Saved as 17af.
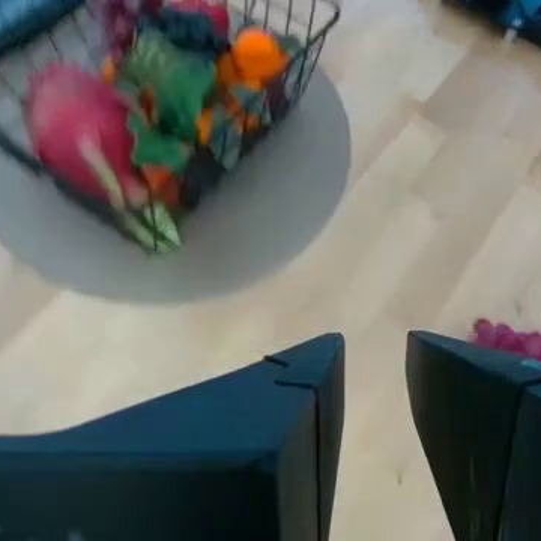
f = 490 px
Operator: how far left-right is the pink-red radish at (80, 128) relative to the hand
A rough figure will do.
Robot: 21cm left
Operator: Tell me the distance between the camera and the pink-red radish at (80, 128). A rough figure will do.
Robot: about 39cm
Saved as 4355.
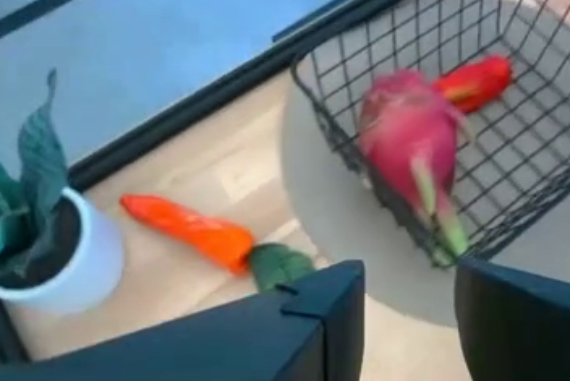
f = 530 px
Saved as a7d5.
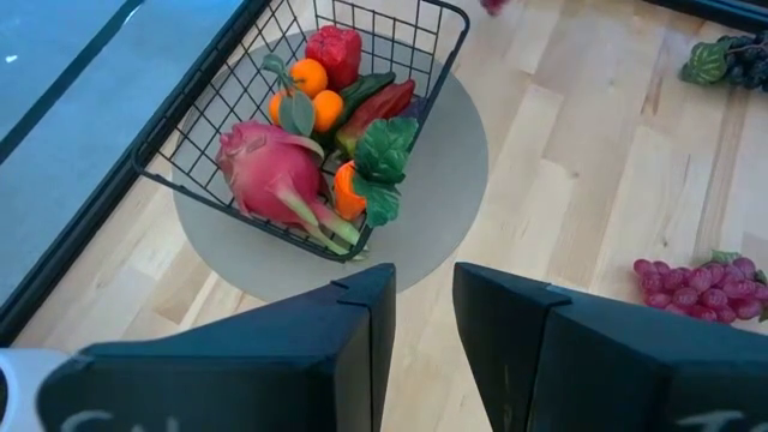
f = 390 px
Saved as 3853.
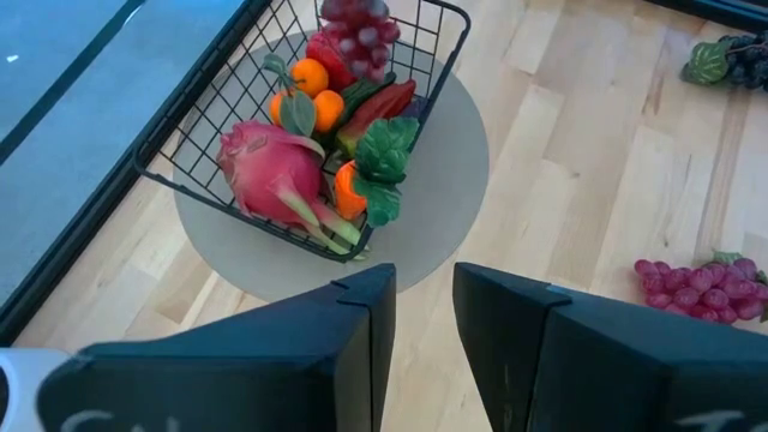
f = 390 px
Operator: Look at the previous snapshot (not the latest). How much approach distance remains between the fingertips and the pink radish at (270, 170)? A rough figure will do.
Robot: about 26cm
